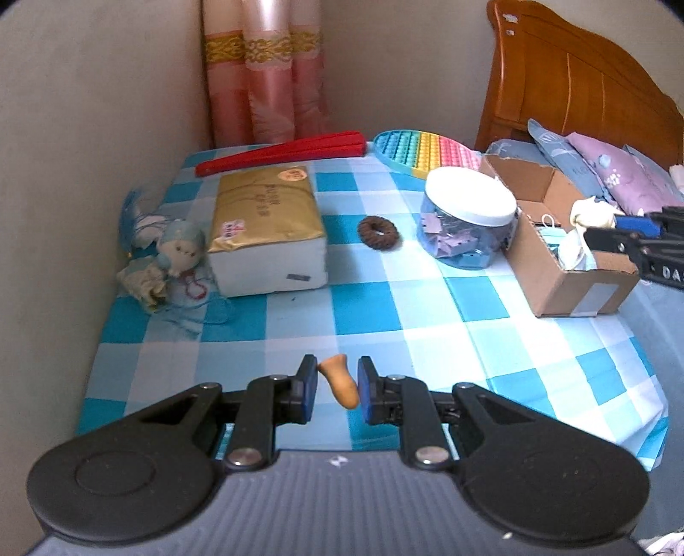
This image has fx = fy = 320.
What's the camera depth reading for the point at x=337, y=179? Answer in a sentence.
Along the camera's viewing axis, the point at x=337, y=179 is 436 millimeters out.
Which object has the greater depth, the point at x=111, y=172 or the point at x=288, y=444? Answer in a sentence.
Comparing the point at x=288, y=444 and the point at x=111, y=172, the more distant object is the point at x=111, y=172.
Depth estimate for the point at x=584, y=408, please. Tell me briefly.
The point at x=584, y=408 is at a depth of 202 millimeters.
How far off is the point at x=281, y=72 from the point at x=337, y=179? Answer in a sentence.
The point at x=281, y=72 lies at a distance from the point at x=337, y=179 of about 265 millimeters.
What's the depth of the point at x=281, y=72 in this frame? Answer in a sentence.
Seen from the camera, the point at x=281, y=72 lies at a depth of 481 millimeters.
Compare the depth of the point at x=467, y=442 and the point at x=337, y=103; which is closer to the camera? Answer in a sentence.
Looking at the point at x=467, y=442 and the point at x=337, y=103, the camera sits closer to the point at x=467, y=442.
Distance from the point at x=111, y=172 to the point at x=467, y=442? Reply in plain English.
Straight-line distance, the point at x=467, y=442 to the point at x=111, y=172: 368 millimeters.
